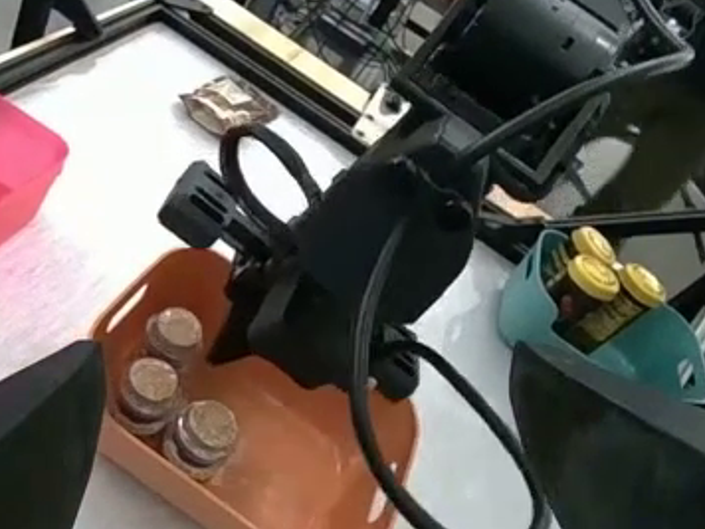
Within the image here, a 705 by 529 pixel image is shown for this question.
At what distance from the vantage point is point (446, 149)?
0.236 metres

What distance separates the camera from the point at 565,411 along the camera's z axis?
95 mm

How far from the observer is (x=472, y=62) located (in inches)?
11.12

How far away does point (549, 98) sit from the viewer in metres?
0.282

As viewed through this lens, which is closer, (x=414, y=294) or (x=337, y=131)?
(x=414, y=294)

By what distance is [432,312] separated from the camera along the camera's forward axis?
65.9 centimetres

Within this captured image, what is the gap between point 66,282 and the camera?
44.5 cm

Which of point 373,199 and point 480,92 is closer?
point 373,199

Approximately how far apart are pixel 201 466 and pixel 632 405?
319 mm

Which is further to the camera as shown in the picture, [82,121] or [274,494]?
[82,121]

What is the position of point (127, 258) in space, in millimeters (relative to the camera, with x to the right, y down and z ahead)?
(-180, -5, 493)

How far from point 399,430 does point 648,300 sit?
0.366m

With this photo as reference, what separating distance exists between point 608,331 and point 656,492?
2.146 feet

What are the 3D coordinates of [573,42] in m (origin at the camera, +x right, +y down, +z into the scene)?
(0.089, -0.091, 0.277)

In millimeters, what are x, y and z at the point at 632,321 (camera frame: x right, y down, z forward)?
(277, 58, 692)

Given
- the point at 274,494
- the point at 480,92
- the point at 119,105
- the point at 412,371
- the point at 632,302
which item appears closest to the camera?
the point at 480,92

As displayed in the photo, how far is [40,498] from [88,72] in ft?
2.084

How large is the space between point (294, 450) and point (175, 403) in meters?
0.111

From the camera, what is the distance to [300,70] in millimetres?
851

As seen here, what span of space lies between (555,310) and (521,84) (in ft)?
1.294

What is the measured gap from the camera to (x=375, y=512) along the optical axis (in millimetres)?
386

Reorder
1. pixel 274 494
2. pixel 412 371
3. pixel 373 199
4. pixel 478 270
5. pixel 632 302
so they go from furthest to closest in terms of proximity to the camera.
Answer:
1. pixel 478 270
2. pixel 632 302
3. pixel 274 494
4. pixel 412 371
5. pixel 373 199

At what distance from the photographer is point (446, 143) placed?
0.236 meters
